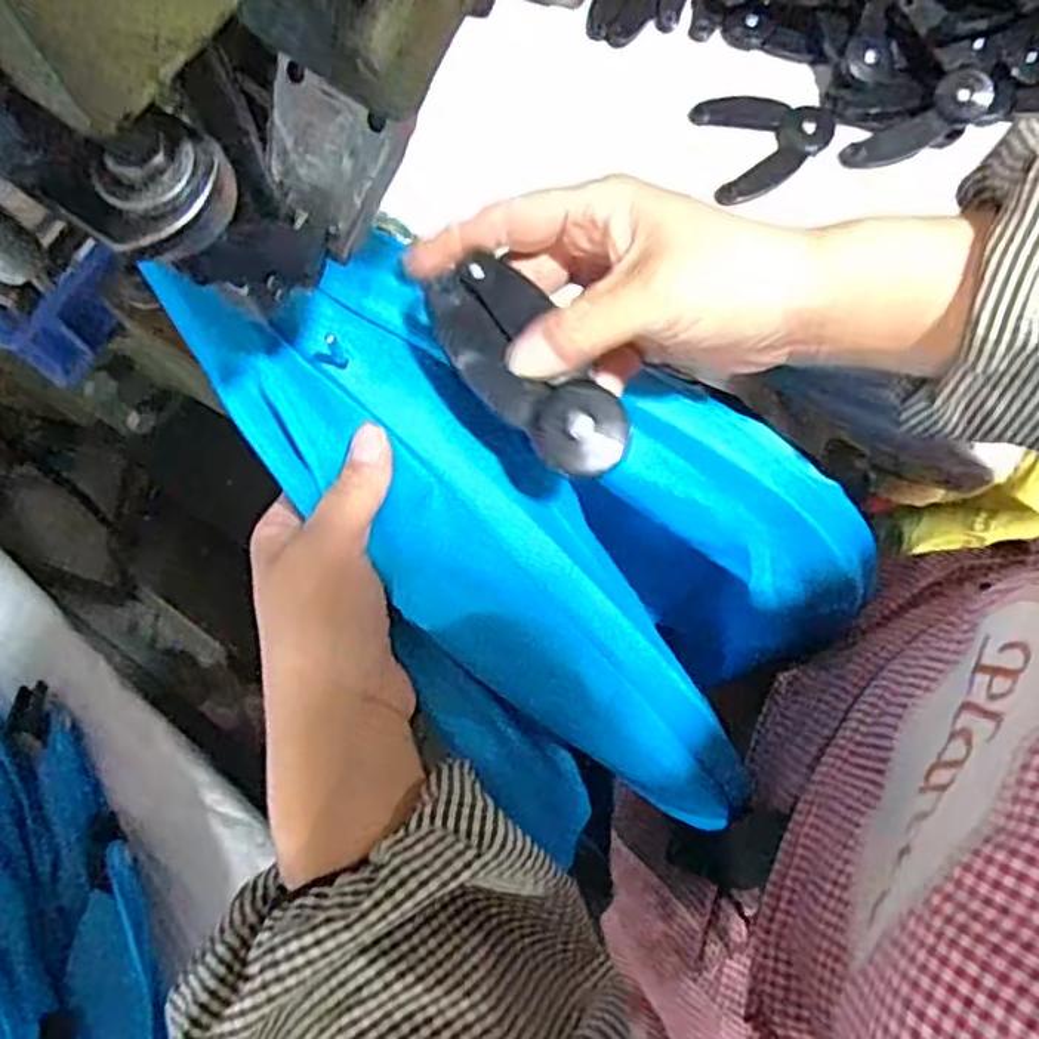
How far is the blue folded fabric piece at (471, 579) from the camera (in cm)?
35.0
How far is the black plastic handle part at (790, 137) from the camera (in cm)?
57.2
